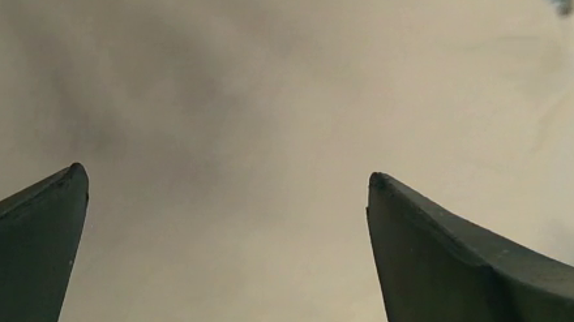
### Does reaching the tan cloth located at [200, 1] mean moving the hand left or right?
left

### remaining TCP advance to the tan cloth? I need it in inches. Digits only.
4.0

